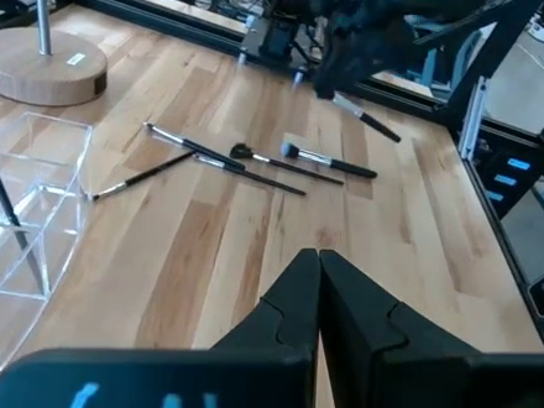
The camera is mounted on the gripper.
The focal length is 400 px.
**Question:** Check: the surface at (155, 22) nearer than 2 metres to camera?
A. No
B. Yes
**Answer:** B

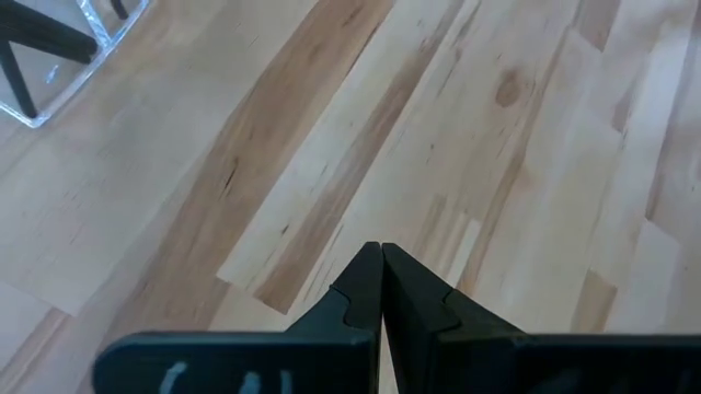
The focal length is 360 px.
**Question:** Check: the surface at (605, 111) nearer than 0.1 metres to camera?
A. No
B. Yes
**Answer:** A

